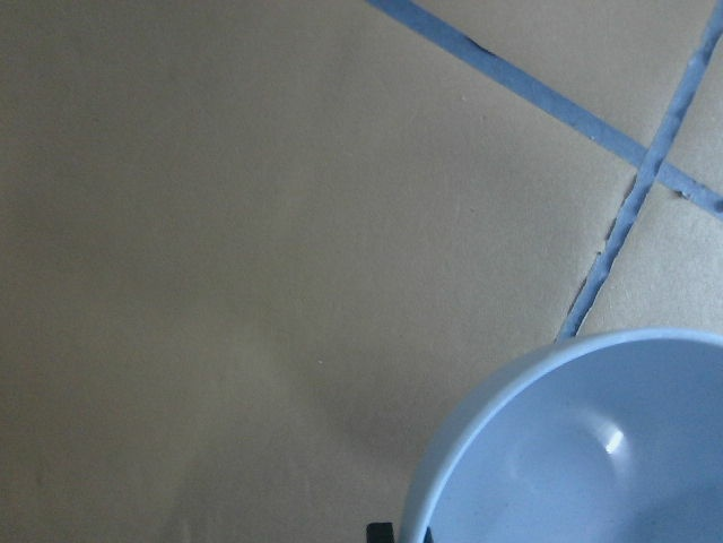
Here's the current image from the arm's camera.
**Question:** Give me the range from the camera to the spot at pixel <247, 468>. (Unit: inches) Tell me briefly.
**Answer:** The camera is separated from the spot at pixel <247, 468> by 8.5 inches.

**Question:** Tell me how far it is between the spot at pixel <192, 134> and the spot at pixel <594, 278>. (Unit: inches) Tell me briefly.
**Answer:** Straight-line distance, the spot at pixel <192, 134> to the spot at pixel <594, 278>: 7.3 inches.

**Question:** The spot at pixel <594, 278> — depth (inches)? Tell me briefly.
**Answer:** Looking through the camera, the spot at pixel <594, 278> is about 9.5 inches away.

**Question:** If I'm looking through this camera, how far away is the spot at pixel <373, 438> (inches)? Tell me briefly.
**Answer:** The camera is separated from the spot at pixel <373, 438> by 8.9 inches.

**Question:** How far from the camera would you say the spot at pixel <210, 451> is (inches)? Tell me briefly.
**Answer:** The spot at pixel <210, 451> lies at roughly 8.3 inches from the camera.

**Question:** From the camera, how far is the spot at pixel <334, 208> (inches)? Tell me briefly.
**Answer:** Along the camera's viewing axis, the spot at pixel <334, 208> is 8.4 inches out.

